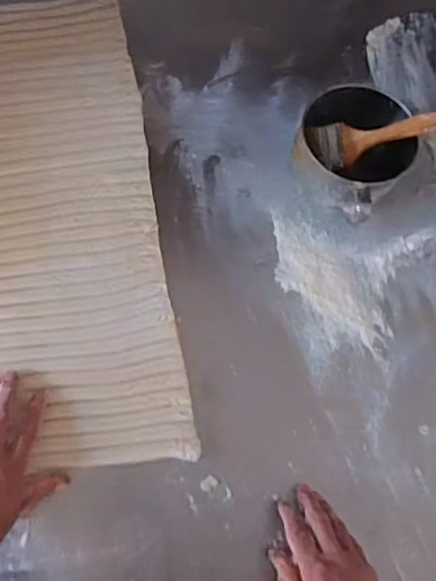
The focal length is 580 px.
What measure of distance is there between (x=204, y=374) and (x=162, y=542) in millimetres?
186

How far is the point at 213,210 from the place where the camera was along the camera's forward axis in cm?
78.2

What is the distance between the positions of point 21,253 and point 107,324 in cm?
14.4

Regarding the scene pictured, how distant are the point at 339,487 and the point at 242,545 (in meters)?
0.127

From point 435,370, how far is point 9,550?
0.532 metres

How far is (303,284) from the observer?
765mm

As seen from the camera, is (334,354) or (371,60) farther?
(371,60)

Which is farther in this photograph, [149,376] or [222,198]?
[222,198]

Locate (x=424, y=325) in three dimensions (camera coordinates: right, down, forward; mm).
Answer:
(253, 39, 769)

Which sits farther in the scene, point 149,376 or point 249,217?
point 249,217

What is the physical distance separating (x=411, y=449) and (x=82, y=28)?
0.729m

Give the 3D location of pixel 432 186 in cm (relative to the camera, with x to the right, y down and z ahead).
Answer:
(28.9, -14.6, 81.7)

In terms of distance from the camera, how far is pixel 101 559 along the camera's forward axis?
0.659 metres

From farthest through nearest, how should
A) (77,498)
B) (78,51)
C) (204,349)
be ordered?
(78,51)
(204,349)
(77,498)

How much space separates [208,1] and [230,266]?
452mm

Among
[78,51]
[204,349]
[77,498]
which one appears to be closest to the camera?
[77,498]

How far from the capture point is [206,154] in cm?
80.3

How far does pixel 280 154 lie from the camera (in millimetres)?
812

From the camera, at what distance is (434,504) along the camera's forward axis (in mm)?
719

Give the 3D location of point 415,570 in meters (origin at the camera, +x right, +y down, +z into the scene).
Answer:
(0.209, 0.297, 0.701)

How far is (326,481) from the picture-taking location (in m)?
0.711

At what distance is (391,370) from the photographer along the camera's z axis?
0.751m

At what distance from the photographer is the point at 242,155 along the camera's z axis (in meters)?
0.809
